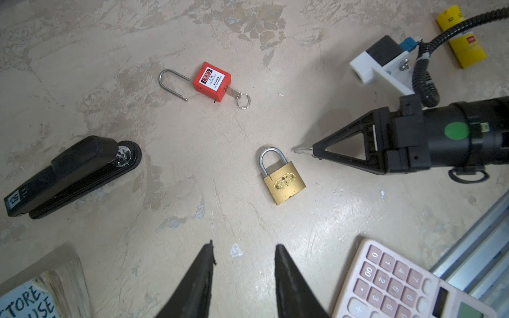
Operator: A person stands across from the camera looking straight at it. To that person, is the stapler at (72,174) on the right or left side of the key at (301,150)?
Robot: Right
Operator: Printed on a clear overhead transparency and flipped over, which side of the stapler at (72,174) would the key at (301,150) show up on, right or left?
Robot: Left
